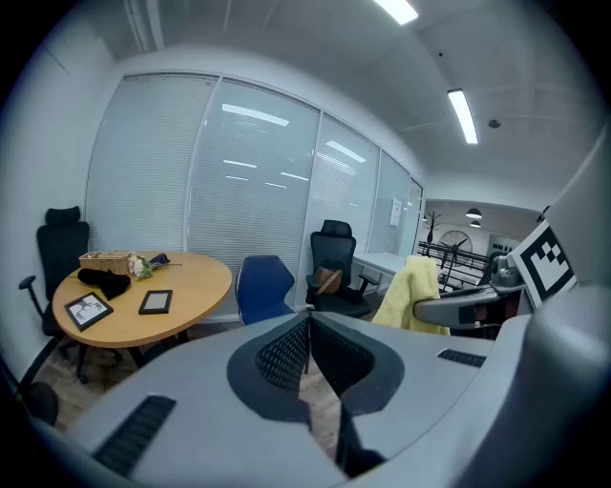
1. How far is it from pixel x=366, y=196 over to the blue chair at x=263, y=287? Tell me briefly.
The distance from pixel x=366, y=196 to the blue chair at x=263, y=287 is 168.0 cm.
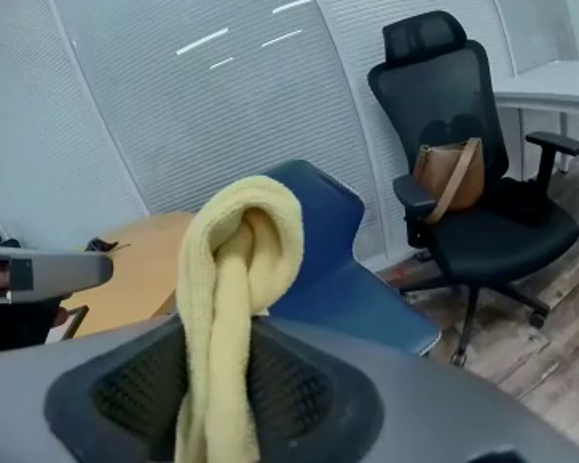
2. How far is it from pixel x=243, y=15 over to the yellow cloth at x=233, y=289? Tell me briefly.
The distance from pixel x=243, y=15 to the yellow cloth at x=233, y=289 is 106.8 cm.
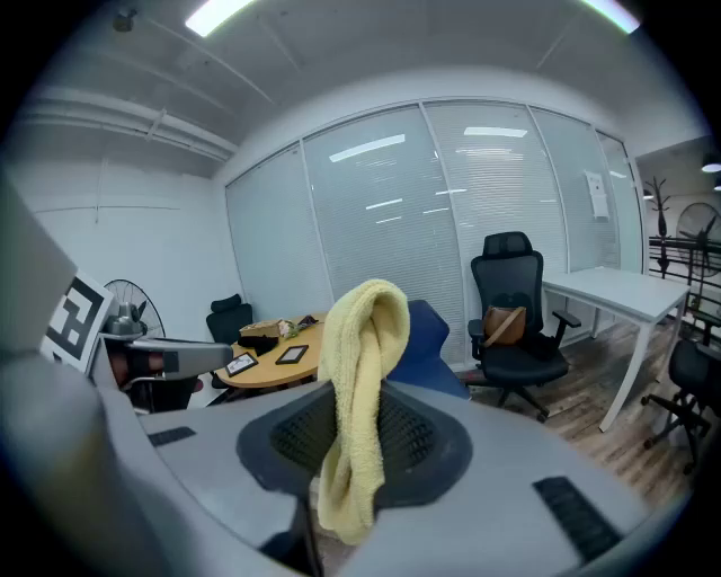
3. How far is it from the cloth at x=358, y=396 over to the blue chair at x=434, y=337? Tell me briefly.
The distance from the cloth at x=358, y=396 to the blue chair at x=434, y=337 is 98.2 cm.
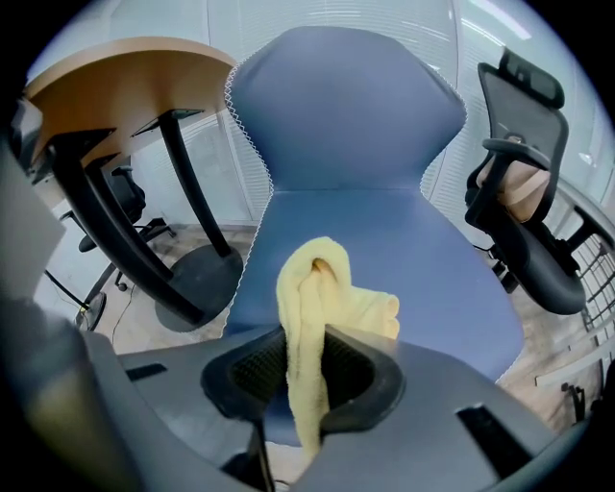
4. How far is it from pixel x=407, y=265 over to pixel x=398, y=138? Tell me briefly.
The distance from pixel x=407, y=265 to pixel x=398, y=138 is 25.2 cm.
